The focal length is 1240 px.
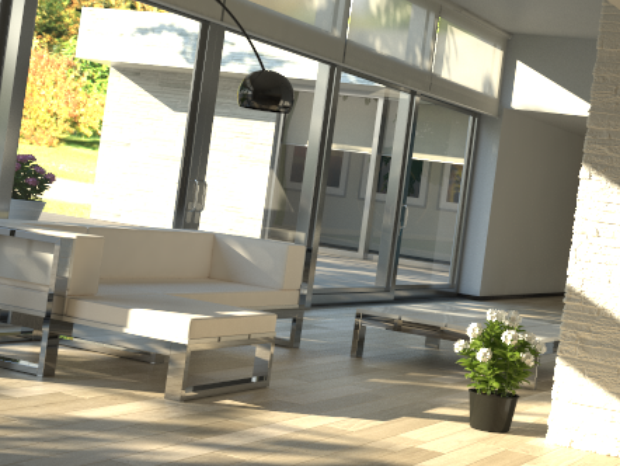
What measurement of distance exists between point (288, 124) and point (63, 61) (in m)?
2.72

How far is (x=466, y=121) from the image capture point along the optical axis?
13757mm

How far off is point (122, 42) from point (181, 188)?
1221mm

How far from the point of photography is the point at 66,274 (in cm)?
593

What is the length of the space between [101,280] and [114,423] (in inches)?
79.7

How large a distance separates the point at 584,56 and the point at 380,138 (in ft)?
10.2

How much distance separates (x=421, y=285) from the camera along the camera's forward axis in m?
13.2

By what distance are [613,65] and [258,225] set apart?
4.69 meters

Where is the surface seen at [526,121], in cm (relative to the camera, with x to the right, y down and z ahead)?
(258, -133, 1461)

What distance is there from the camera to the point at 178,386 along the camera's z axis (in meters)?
5.64

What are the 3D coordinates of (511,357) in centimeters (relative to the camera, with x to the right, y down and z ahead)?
(93, 58, 572)

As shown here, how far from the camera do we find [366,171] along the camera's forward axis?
37.8ft

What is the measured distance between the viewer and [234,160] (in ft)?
30.8

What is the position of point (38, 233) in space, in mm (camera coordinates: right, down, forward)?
(-1237, -1, 5931)

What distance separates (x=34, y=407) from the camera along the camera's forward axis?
17.0 feet

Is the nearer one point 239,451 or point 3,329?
point 239,451

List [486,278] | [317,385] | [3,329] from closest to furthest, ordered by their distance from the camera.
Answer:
1. [317,385]
2. [3,329]
3. [486,278]

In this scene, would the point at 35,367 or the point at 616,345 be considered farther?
the point at 35,367

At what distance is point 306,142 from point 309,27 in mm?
960

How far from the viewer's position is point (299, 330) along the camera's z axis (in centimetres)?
797

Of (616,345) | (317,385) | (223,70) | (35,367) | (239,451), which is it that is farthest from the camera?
(223,70)

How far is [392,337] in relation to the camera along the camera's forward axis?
921cm
